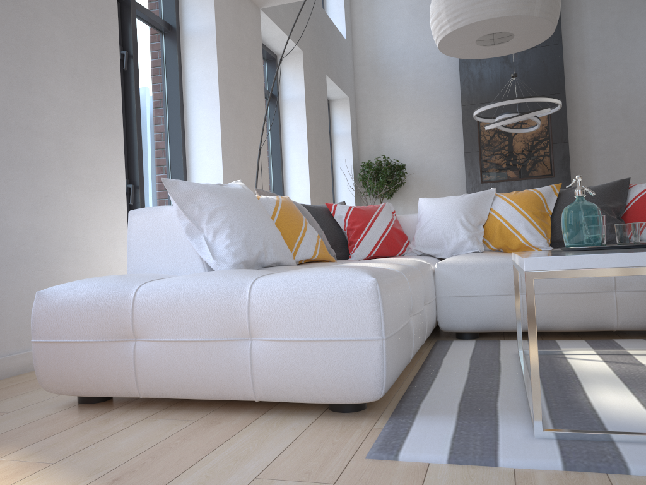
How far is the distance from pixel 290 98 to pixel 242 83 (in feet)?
6.10

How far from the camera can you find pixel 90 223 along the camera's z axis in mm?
3119

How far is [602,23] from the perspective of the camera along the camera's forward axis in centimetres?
842

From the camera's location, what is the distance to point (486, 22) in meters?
2.47

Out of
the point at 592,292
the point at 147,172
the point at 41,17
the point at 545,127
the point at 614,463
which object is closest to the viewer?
the point at 614,463

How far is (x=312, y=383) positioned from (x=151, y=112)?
11.6ft

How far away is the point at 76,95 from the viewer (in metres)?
3.07

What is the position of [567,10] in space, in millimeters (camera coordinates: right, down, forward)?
(3740, -3547, 8560)

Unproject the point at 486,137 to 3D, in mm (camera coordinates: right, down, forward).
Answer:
(2502, -1612, 8585)

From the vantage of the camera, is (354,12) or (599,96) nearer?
(599,96)

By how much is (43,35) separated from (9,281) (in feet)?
4.18

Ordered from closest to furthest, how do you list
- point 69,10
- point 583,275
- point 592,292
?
point 583,275, point 592,292, point 69,10

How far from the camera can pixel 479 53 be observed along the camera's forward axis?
2.87m

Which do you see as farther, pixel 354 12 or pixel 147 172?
pixel 354 12

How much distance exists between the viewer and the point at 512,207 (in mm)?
3375

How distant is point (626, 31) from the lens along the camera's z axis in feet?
27.3

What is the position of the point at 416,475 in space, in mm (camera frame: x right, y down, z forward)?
(197, 495, 1187)

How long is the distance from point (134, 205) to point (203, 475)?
3.21 meters

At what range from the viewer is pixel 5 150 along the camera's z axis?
8.53 feet

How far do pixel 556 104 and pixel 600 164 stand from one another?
1.14 m

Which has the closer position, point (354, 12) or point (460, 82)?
point (460, 82)

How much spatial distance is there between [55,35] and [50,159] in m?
0.67

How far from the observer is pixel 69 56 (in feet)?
9.96
